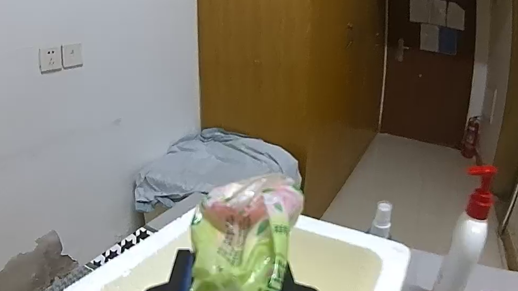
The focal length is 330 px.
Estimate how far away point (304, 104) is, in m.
1.367
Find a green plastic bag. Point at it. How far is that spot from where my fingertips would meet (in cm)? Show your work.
Where the fingertips would meet: pixel (232, 265), depth: about 12.9 cm
Green plastic bag: pixel (243, 225), depth: about 11.2 cm
Forward = object depth - fingertip depth = 11.2 - 12.9 = -1.7 cm
Right of the fingertips: about 0.3 cm
Down from the fingertips: about -1.9 cm
Straight-line distance = sqrt(forward^2 + right^2 + down^2) = sqrt((-1.7)^2 + 0.3^2 + (-1.9)^2) = 2.6 cm
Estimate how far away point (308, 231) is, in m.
0.241
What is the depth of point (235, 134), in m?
1.616
